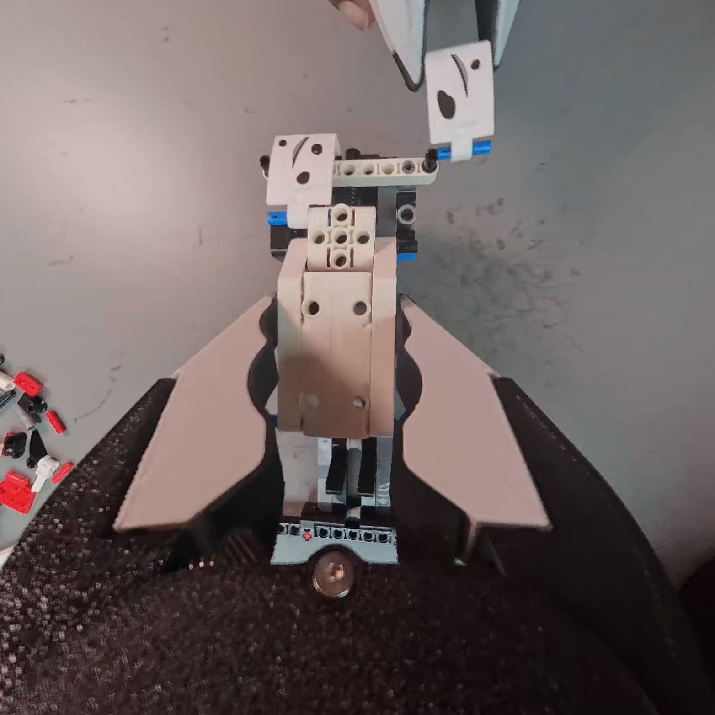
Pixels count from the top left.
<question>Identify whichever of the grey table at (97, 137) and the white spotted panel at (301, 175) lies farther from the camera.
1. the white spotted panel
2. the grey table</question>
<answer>2</answer>
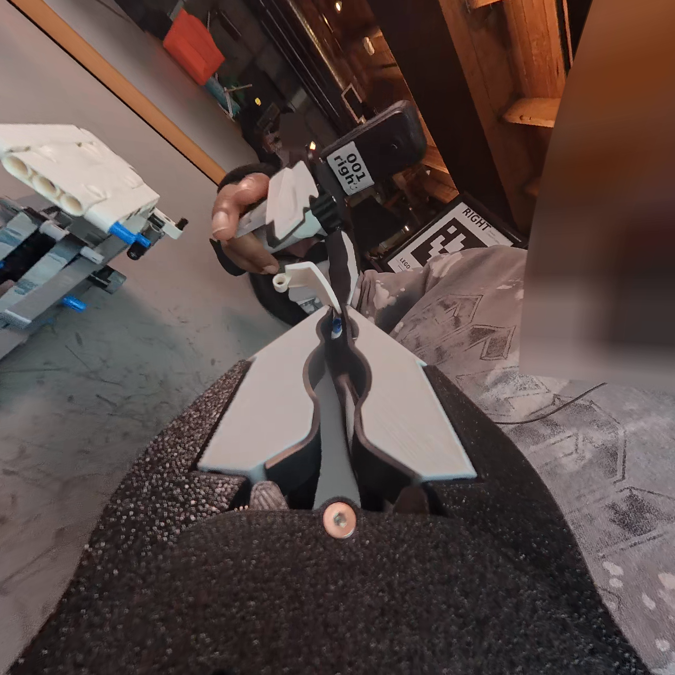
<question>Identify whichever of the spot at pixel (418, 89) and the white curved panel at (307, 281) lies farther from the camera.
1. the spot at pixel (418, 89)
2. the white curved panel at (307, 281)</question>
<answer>1</answer>
